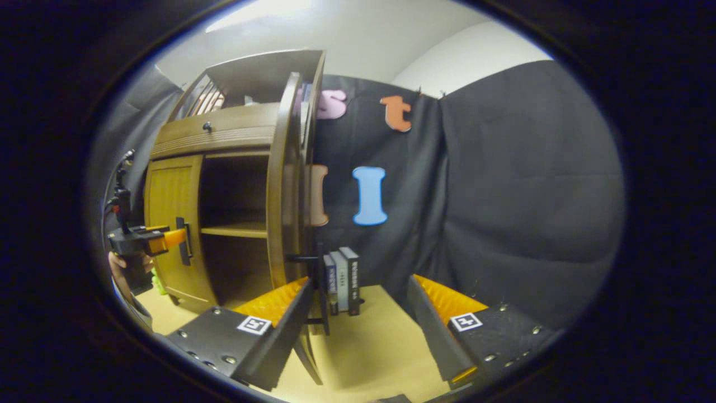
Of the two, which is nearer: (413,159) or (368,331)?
(368,331)

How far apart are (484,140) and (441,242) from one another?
2.268ft

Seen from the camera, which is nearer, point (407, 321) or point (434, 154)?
point (407, 321)

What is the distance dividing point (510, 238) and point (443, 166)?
0.587 metres

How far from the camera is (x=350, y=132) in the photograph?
0.885 meters

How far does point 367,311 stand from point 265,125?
2.698ft

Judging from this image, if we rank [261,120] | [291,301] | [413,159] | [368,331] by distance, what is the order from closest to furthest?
[291,301] → [261,120] → [368,331] → [413,159]

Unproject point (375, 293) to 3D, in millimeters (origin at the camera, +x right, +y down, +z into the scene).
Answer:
(83, 493, 791)

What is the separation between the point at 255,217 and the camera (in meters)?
0.653

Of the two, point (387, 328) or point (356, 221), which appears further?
point (356, 221)

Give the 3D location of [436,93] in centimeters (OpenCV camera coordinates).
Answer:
(64.0, -105.4, 110.5)

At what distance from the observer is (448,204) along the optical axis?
907 millimetres

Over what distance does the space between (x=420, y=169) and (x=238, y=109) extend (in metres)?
0.883

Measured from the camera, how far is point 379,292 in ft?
2.611

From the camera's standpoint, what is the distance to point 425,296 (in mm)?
103

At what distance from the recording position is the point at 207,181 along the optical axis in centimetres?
62.6

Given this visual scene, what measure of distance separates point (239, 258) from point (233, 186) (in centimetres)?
38.6

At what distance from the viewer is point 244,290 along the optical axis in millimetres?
511

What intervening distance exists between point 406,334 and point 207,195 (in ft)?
3.518

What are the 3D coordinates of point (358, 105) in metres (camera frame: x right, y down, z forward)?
(-0.004, -0.670, 0.901)

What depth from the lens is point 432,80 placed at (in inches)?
45.50

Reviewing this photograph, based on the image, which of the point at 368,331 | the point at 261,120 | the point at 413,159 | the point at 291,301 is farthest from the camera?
the point at 413,159

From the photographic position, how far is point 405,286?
2.951 ft
